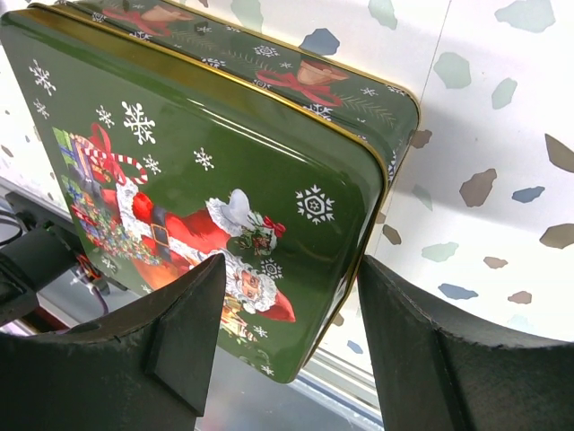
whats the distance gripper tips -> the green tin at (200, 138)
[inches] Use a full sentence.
The distance separating the green tin at (200, 138) from the fingertips is 2.4 in.

